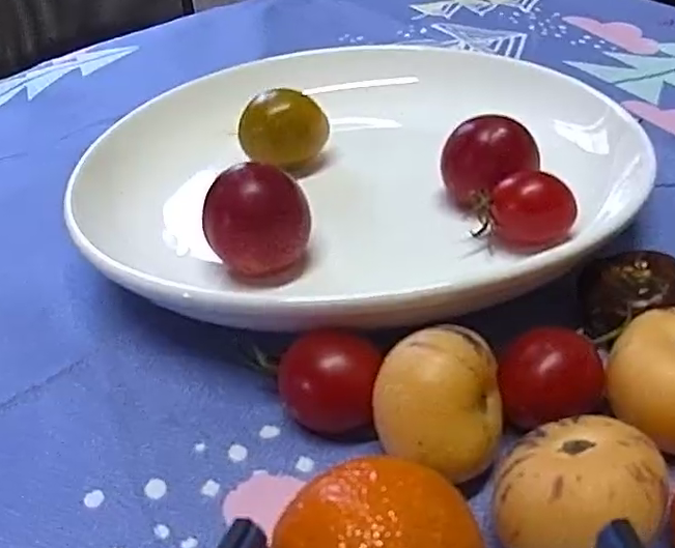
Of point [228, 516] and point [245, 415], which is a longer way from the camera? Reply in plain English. Of the two, point [228, 516] and point [245, 415], the farther is point [245, 415].
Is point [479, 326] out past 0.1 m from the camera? Yes.
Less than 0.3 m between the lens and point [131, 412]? Yes.
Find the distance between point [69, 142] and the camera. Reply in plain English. Relative to the camera, point [69, 142] sits at a depth of 0.391 m.
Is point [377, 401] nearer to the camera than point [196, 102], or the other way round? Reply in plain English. Weighing point [196, 102] against point [377, 401] for camera distance, the nearer is point [377, 401].
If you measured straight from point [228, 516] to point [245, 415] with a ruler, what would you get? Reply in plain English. The distance of point [228, 516] from point [245, 415] is about 0.035 m.
